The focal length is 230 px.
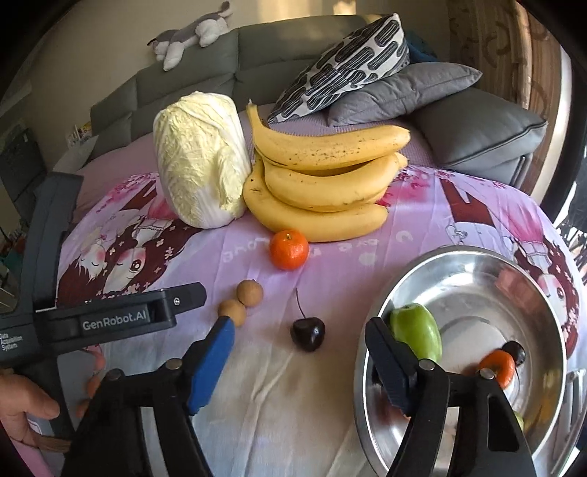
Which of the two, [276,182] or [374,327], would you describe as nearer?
[374,327]

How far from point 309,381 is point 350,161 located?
0.212 metres

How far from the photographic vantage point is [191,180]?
19.7 cm

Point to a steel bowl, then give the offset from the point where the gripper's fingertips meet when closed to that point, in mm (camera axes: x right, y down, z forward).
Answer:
(477,264), offset (180, -31, 45)

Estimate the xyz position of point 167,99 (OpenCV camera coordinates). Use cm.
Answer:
(-72.8, -88.8, 86.8)

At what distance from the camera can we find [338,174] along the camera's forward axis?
237 millimetres

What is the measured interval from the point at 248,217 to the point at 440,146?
40.6cm

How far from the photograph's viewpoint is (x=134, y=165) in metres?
0.599

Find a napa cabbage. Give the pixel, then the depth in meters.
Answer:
[201, 161], 0.187 meters

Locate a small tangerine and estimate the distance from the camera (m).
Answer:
(289,250), 0.211 m

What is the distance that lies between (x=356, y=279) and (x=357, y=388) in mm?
108

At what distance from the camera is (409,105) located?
0.384 metres

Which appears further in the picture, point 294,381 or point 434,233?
point 434,233

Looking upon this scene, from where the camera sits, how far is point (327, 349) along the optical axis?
0.564 ft

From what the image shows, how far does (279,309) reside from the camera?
0.657ft

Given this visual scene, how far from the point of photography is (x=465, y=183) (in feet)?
0.989

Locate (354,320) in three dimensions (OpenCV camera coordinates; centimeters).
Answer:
(4.9, 5.3, 18.4)

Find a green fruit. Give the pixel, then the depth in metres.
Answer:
(416, 331), 0.141 metres

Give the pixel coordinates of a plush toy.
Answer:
(190, 32)

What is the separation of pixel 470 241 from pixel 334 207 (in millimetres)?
182

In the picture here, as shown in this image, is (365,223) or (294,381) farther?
(365,223)

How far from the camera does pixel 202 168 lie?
192mm

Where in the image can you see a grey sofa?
(477, 134)
